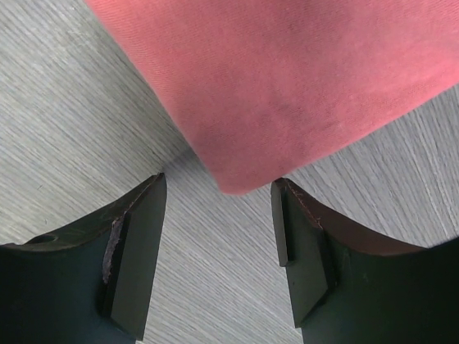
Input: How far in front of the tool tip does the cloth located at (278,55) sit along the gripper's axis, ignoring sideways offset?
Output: 2.7 centimeters
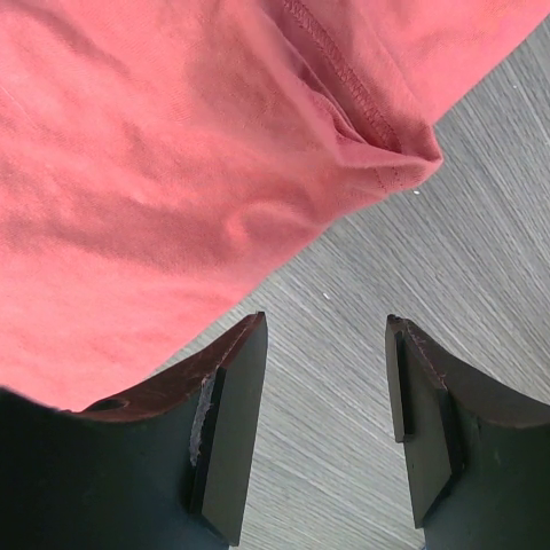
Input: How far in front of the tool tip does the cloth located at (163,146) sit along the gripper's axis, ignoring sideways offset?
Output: 4.7 centimeters
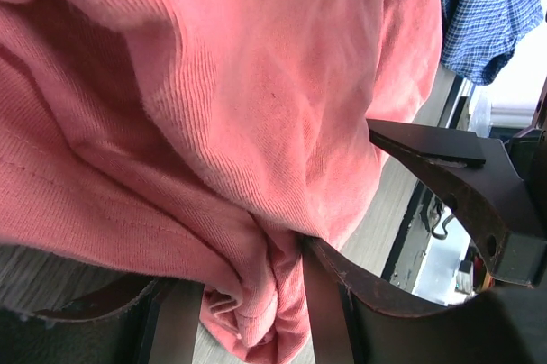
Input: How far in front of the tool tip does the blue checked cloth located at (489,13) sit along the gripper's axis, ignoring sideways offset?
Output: 28.9 centimeters
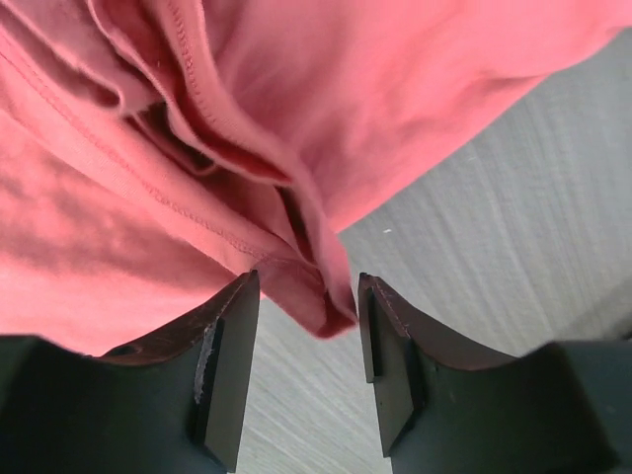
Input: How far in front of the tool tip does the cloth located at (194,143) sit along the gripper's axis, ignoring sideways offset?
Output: 1.7 centimeters
